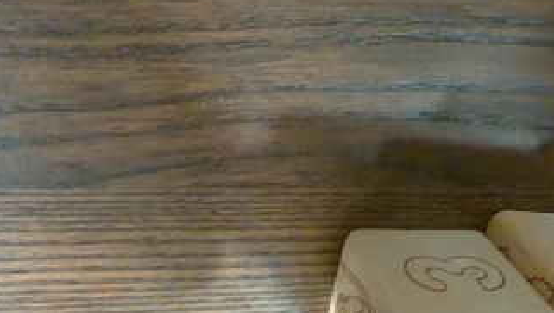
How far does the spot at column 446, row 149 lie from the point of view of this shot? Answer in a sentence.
The depth of the spot at column 446, row 149 is 10.3 centimeters.
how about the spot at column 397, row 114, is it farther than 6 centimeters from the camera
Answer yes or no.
yes
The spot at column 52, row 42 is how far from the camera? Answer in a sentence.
The spot at column 52, row 42 lies at roughly 8.4 centimeters from the camera.
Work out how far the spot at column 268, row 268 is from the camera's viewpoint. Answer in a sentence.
The estimated depth of the spot at column 268, row 268 from the camera is 10.7 centimeters.
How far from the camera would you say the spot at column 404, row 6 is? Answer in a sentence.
In this image, the depth of the spot at column 404, row 6 is roughly 9.1 centimeters.
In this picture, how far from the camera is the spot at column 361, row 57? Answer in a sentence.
The picture puts the spot at column 361, row 57 at a depth of 9.3 centimeters.
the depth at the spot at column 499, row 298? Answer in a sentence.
The distance from the camera to the spot at column 499, row 298 is 9.3 centimeters.
